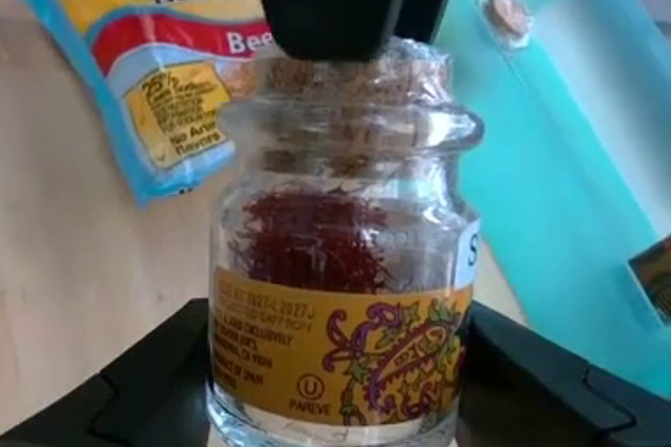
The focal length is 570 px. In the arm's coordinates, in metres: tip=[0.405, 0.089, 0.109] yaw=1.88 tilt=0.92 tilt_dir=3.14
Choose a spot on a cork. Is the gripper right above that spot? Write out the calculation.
Cork: at (339, 79)
Going straight down, the gripper lands at: (337, 327)
Error right in the picture ~ -0.022 m
Error up in the picture ~ 0.017 m
Picture right, in the arm's axes = (cos(yaw), sin(yaw)) = (cos(1.88), sin(1.88)) = (-0.304, 0.953)
Picture up, in the arm's axes = (-sin(yaw), cos(yaw)) = (-0.953, -0.304)
Move = error right * picture right + error up * picture up = -0.022 * (-0.304, 0.953) + 0.017 * (-0.953, -0.304) = (-0.010, -0.026) m
Target = tip + move = (0.405, 0.089) + (-0.010, -0.026) = (0.395, 0.063) m
Length of the move = sqrt((-0.010)**2 + (-0.026)**2) = 0.028 m
Lined up (within 0.02 m)? 0.028 >= 0.02, so no
